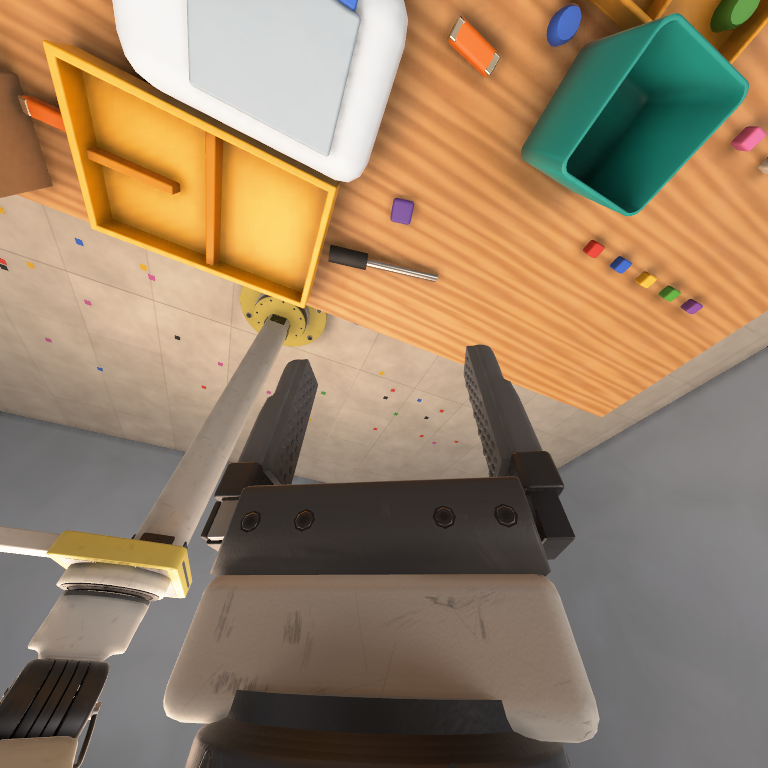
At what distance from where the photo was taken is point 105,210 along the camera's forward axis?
13.56 inches

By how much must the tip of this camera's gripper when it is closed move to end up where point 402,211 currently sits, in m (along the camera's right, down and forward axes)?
(0.021, -0.201, 0.215)

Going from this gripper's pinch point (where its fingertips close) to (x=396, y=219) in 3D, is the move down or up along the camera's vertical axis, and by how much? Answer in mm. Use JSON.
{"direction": "up", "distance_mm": 195}

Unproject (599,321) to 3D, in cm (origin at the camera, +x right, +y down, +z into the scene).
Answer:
(34.2, -9.9, 45.1)

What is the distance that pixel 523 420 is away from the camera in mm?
89

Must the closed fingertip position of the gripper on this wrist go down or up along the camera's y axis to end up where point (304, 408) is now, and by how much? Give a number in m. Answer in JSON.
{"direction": "down", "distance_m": 0.018}

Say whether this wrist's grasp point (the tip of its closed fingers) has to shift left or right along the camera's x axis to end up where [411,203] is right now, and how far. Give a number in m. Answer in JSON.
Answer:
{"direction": "right", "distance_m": 0.031}

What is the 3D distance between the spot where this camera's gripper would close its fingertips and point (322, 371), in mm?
1416

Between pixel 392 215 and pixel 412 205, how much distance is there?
0.085 ft

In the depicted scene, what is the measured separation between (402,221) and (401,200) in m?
0.022

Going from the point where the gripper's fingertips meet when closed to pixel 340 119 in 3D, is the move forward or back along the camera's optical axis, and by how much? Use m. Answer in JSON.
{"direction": "forward", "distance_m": 0.122}

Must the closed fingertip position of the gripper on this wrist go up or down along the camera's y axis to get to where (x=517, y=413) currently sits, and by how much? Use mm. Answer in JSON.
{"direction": "down", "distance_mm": 18}

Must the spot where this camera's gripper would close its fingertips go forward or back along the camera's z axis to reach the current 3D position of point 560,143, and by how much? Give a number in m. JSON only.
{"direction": "forward", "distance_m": 0.109}

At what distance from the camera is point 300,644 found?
0.161 ft

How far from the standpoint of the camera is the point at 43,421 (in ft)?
6.124

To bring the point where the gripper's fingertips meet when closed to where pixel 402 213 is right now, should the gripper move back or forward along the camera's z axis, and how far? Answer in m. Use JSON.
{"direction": "forward", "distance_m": 0.216}

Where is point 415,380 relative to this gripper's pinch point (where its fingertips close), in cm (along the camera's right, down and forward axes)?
(16.9, -1.1, 140.5)

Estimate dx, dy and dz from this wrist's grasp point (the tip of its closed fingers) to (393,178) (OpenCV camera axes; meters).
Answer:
(0.010, -0.230, 0.199)

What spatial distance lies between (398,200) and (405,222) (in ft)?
0.082

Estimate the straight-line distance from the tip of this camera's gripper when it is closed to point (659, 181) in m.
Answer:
0.304
